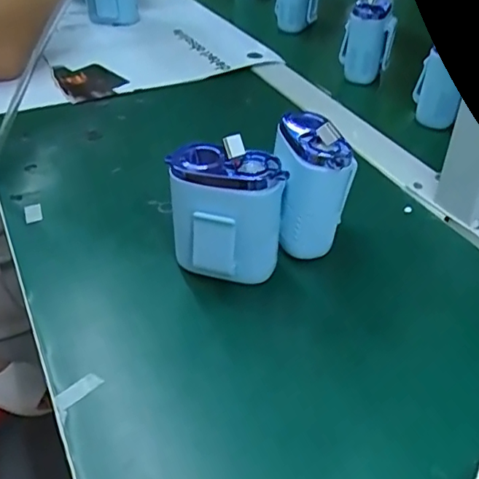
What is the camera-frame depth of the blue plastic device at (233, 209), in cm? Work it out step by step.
Edge pixels: (236, 133), (235, 282)
True size across the line of sight ≈ 9.4 cm
Size in the image = sqrt((236 - 235)^2 + (282 - 133)^2) = 149 px
Focal length ≈ 540 px
Depth = focal length * true size / size in the image = 540 * 9.4 / 149 = 34.1 cm
